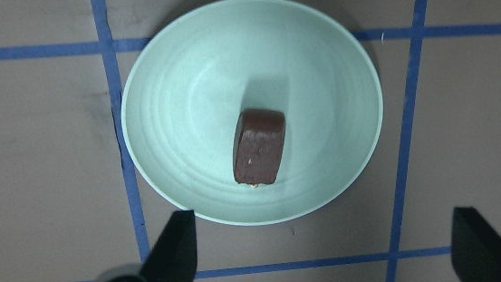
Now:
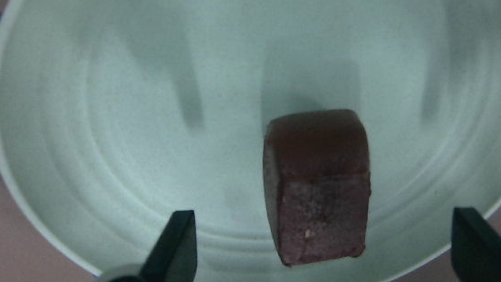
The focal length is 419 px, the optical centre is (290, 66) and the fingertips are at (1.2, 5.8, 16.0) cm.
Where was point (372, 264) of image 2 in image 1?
[285, 208]
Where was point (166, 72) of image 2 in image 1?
[200, 78]
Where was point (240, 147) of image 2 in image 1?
[226, 124]
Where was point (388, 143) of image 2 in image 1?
[302, 138]
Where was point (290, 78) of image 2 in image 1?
[257, 92]
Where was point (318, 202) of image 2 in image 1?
[257, 143]
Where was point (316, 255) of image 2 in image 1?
[252, 177]
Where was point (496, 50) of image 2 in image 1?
[356, 97]
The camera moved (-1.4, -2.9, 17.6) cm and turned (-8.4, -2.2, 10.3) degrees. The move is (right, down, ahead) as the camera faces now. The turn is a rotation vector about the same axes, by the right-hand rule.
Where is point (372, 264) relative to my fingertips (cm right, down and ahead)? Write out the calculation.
In image 1: (285, 208)
Lens distortion: small
Without the rotation = (285, 208) rotated by (8.4, 2.2, -10.3) degrees = (320, 140)
Parallax in y = 140 - 264 = -124 px
Pixels from centre = 140 - 66 = 74 px
Depth = (focal length * move down - pixels from centre * move ahead) / parallax = (419 * (-2.9) - 74 * 17.6) / (-124) = (-1215.1 - 1302.4) / (-124) = -2517.5 / (-124) = 20.3 cm
Right of the camera = (x - centre x) * depth / focal length = (372 - 290) * 20.3 / 419 = 4.0 cm
Down from the camera = (y - centre y) * depth / focal length = (264 - 66) * 20.3 / 419 = 9.6 cm
From the fingertips = (right, down, depth) - fingertips = (4.0, 9.6, 20.3) - (1.2, 5.8, 16.0) = (2.8, 3.8, 4.3) cm
Would closing now pinch that exact spot? no
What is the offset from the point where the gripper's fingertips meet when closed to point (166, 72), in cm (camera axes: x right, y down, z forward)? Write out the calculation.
In image 1: (200, 78)
Lens distortion: small
Without the rotation = (200, 78) rotated by (8.4, 2.2, -10.3) degrees = (214, 31)
Parallax in x = 214 - 166 = 48 px
Pixels from centre = 214 - 290 = -76 px
Depth = (focal length * move right - pixels from centre * move ahead) / parallax = (419 * (-1.4) - (-76) * 17.6) / 48 = (-586.6 - (-1337.6)) / 48 = 751 / 48 = 15.6 cm
Right of the camera = (x - centre x) * depth / focal length = (166 - 290) * 15.6 / 419 = -4.6 cm
Down from the camera = (y - centre y) * depth / focal length = (72 - 66) * 15.6 / 419 = 0.2 cm
From the fingertips = (right, down, depth) - fingertips = (-4.6, 0.2, 15.6) - (1.2, 5.8, 16.0) = (-5.8, -5.6, -0.4) cm
Would closing now pinch that exact spot? no
